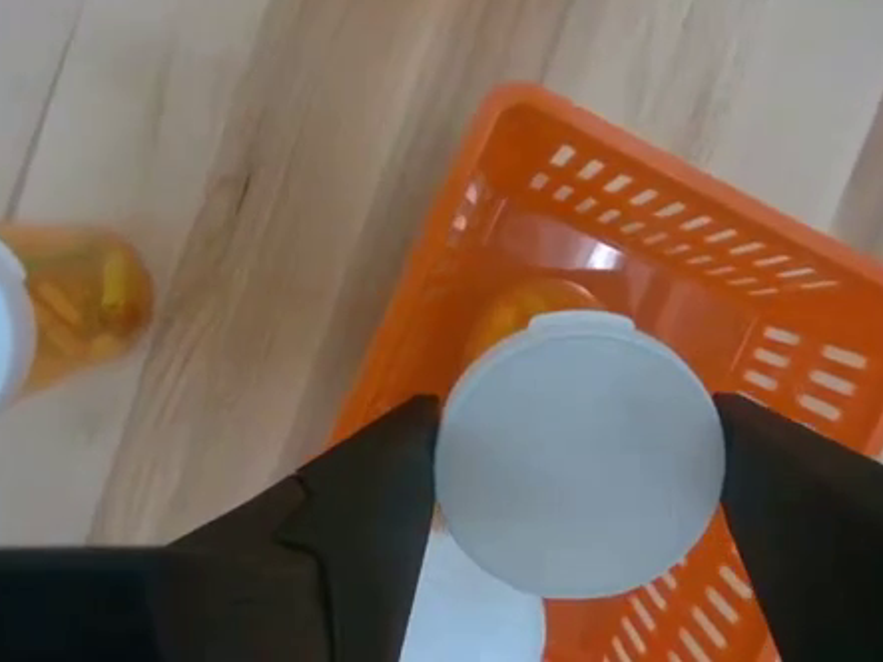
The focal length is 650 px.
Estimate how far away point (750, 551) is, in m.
0.090
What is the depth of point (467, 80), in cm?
18.2
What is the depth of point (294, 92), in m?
0.177
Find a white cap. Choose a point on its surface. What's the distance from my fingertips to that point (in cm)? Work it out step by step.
Where the fingertips would meet: pixel (574, 417), depth ≈ 10.9 cm
White cap: pixel (577, 457), depth ≈ 9.8 cm
Forward = object depth - fingertip depth = 9.8 - 10.9 = -1.1 cm
Right of the fingertips ≈ -0.1 cm
Down from the fingertips ≈ 0.4 cm
Straight-line distance = √(forward² + right² + down²) = √((-1.1)² + (-0.1)² + 0.4²) = 1.2 cm
